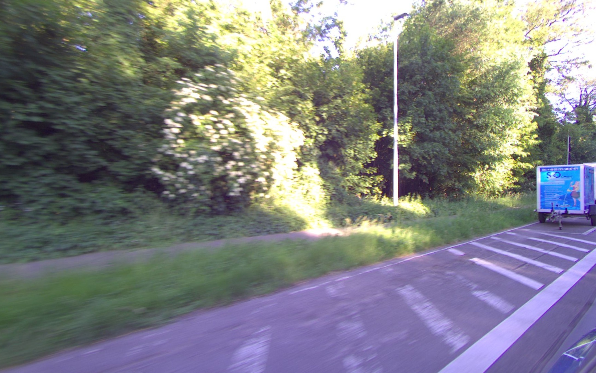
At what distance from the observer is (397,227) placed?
914 cm

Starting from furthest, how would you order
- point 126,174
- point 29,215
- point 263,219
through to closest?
point 263,219 → point 126,174 → point 29,215

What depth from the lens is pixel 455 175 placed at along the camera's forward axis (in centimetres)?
2168

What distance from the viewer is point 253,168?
9.08 metres

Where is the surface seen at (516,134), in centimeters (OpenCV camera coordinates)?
(1812, -412, 2806)

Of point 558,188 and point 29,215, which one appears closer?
point 29,215

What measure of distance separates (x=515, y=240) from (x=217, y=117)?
8446mm

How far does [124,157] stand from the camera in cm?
902

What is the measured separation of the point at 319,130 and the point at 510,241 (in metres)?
8.13

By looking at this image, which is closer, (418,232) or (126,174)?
(126,174)

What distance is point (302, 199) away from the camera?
1306cm

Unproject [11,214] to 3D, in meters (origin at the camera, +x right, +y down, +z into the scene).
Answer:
(-5.85, 0.55, 7.01)

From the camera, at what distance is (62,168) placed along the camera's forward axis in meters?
7.87

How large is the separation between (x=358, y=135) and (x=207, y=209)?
1174cm

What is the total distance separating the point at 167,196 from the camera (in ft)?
28.5

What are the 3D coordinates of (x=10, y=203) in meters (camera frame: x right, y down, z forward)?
(-6.28, 0.36, 7.49)

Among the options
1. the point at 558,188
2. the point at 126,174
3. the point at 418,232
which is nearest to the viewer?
the point at 126,174

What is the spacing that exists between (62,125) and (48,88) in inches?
39.9

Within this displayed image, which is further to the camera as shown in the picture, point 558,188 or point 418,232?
point 558,188

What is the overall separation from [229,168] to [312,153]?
6.30 m

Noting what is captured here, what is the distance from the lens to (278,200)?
12322 millimetres

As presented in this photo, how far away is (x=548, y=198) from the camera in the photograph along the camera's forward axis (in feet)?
39.5

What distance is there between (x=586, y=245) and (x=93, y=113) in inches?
481
